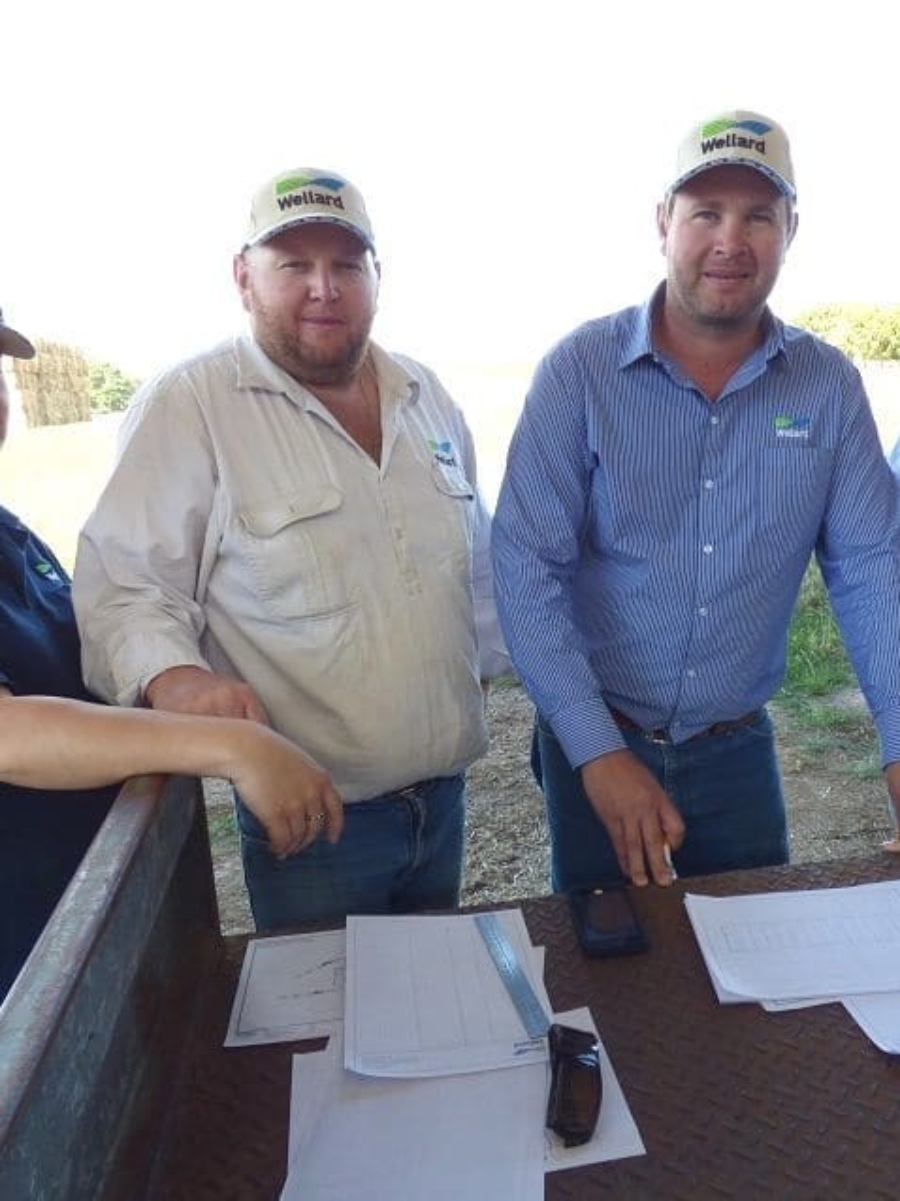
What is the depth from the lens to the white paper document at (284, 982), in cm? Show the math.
Edge pixels: (236, 990), (344, 990)
Physical size across the view: about 15.0 cm
Apparent size = 344 - 236 = 108 px
Focal length: about 1030 px
Depth = focal length * physical size / apparent size = 1030 * 15.0 / 108 = 143.1 cm
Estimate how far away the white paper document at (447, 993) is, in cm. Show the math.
Edge pixels: (343, 1010), (551, 1010)
Physical size across the view: about 27.9 cm
Apparent size = 551 - 343 = 208 px
Depth = focal length * physical size / apparent size = 1030 * 27.9 / 208 = 138.2 cm
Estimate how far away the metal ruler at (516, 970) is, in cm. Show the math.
Edge pixels: (483, 913), (545, 1041)
Physical size across the view: about 19.6 cm
Apparent size = sqrt((545 - 483)^2 + (1041 - 913)^2) = 142 px
Depth = focal length * physical size / apparent size = 1030 * 19.6 / 142 = 142.2 cm
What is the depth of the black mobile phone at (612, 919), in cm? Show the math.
Edge pixels: (571, 923), (642, 923)
Physical size across the view: about 10.6 cm
Apparent size = 642 - 571 = 71 px
Depth = focal length * physical size / apparent size = 1030 * 10.6 / 71 = 153.8 cm
